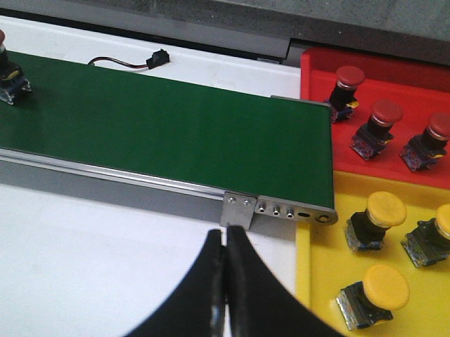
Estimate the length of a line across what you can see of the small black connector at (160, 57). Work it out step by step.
Actual span ≈ 3.9 cm
Opposite edges: (146, 63), (168, 54)
Apparent span = √((168 − 146)² + (63 − 54)²) = 24 px
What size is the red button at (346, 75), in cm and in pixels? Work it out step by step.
Actual span ≈ 3.5 cm
Opposite edges: (337, 75), (364, 75)
Apparent span = 364 − 337 = 27 px
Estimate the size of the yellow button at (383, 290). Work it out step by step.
Actual span ≈ 3.5 cm
Opposite edges: (378, 306), (393, 268)
Apparent span = √((393 − 378)² + (306 − 268)²) = 41 px
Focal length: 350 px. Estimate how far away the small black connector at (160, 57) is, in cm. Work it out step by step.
Distance = focal length × actual span / apparent span = 350 × 3.9 / 24 = 56.9 cm
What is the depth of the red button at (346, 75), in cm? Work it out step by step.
Distance = focal length × actual span / apparent span = 350 × 3.5 / 27 = 45.4 cm
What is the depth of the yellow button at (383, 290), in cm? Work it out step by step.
Distance = focal length × actual span / apparent span = 350 × 3.5 / 41 = 29.9 cm
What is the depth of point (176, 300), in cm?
7.3
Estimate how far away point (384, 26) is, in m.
0.516
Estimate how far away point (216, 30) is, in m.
0.574
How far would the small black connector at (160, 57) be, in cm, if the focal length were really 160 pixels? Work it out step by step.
Distance = focal length × actual span / apparent span = 160 × 3.9 / 24 = 26.0 cm
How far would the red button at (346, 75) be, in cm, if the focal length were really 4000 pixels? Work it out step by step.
Distance = focal length × actual span / apparent span = 4000 × 3.5 / 27 = 518.5 cm
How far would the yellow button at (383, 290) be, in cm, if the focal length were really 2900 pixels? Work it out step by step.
Distance = focal length × actual span / apparent span = 2900 × 3.5 / 41 = 247.6 cm
